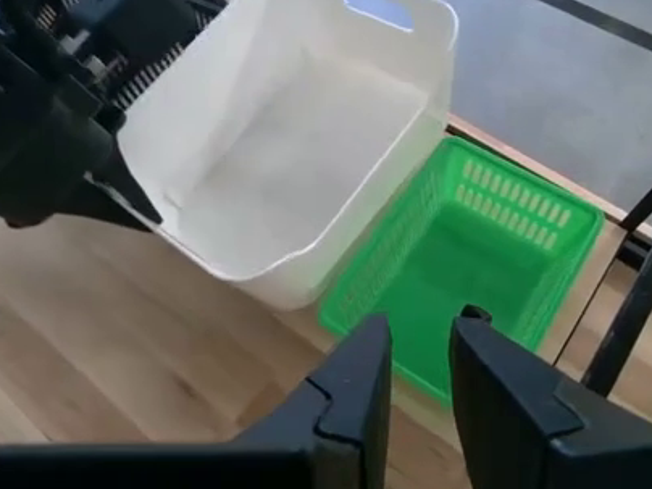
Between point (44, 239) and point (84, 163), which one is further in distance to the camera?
point (44, 239)

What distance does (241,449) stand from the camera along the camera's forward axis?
0.119ft

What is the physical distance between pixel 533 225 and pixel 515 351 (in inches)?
12.04

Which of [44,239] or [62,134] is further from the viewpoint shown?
[44,239]

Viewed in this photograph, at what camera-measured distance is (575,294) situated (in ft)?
1.268

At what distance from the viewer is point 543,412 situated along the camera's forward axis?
6.3 cm

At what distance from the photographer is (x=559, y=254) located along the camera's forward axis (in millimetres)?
365

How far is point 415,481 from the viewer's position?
0.345m

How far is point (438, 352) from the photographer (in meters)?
0.364

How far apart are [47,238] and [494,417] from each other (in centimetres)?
46.6

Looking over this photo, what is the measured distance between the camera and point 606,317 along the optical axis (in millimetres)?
378

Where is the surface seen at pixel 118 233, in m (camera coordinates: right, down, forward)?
(-0.173, -0.009, 0.458)

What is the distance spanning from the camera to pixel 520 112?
1.507 meters

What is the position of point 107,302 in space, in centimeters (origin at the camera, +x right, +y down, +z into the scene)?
(-17.1, 4.6, 42.8)

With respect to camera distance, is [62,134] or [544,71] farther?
[544,71]

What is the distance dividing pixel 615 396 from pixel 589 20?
1695 millimetres

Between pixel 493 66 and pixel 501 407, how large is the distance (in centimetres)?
170.6

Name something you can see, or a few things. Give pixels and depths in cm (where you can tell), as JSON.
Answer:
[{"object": "held wall", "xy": [176, 207]}, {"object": "green basket", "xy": [468, 259], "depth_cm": 38.6}]
